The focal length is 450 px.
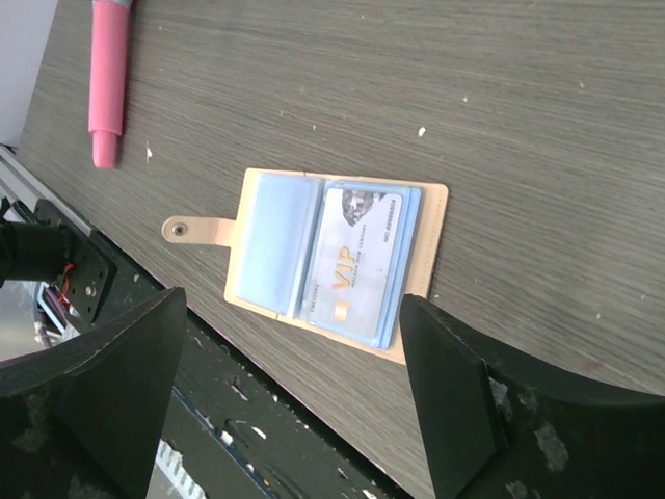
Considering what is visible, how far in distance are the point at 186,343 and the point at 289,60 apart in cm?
23.9

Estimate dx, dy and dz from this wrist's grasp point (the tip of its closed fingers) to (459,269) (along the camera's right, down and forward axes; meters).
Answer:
(0.084, -0.006, 0.102)

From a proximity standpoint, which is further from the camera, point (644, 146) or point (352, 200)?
point (352, 200)

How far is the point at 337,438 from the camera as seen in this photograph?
28.5 centimetres

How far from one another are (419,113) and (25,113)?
659 millimetres

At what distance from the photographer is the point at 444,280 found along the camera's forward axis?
10.03 inches

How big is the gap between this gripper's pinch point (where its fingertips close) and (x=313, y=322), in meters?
0.144

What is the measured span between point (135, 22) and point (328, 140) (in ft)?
0.996

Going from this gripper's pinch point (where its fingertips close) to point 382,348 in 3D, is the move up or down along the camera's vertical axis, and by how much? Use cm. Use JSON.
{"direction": "down", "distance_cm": 4.0}

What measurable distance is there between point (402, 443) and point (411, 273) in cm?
9.7

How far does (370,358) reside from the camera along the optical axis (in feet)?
0.902

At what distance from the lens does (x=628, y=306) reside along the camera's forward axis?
20.9 centimetres

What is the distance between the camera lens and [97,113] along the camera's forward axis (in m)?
0.429

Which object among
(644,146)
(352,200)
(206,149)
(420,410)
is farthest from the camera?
(206,149)

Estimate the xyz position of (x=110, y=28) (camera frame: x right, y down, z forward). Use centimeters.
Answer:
(-22.4, -22.3, 43.5)

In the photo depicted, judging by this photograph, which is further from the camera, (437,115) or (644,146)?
(437,115)

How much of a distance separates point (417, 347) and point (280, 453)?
0.705ft

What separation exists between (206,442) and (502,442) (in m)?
0.315

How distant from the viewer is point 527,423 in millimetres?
70

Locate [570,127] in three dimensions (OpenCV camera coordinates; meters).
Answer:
(0.116, -0.060, 0.228)

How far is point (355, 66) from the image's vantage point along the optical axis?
0.300 meters

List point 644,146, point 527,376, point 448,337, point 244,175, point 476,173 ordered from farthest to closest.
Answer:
point 244,175 > point 476,173 > point 644,146 > point 448,337 > point 527,376

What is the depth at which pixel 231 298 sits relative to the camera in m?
0.339

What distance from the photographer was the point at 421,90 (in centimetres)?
27.3

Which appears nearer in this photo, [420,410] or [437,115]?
[420,410]

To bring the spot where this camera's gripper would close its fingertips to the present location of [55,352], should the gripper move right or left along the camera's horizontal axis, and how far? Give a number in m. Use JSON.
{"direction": "left", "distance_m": 0.042}

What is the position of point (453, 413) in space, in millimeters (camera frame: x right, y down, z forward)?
(26, 36, 101)
